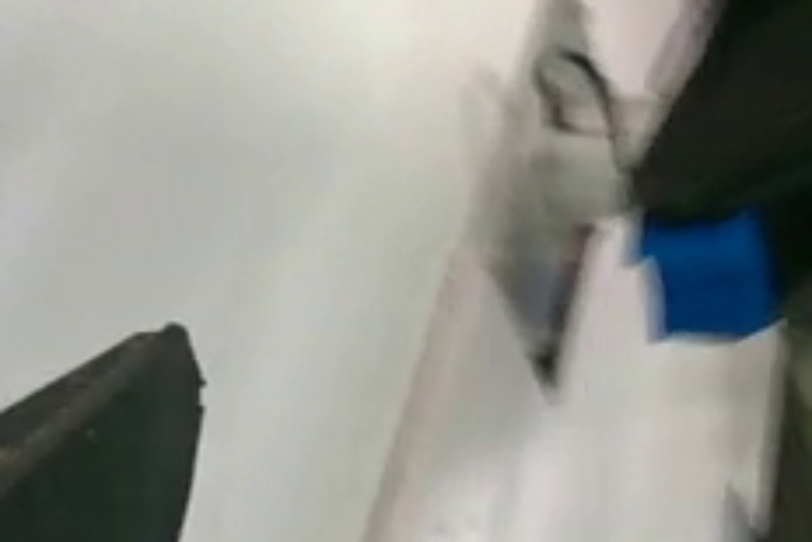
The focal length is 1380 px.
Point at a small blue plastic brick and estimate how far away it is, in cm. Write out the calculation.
Location: (712, 264)
Edge pixels: (656, 285), (771, 273)
Size in the image = √((771 − 656)² + (285 − 273)²) = 116 px
Real size ≈ 1.6 cm
Depth = focal length × real size / size in the image = 1380 × 1.6 / 116 = 19.0 cm
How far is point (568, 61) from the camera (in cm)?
76.3
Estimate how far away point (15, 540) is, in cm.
10.2
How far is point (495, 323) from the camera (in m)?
0.646
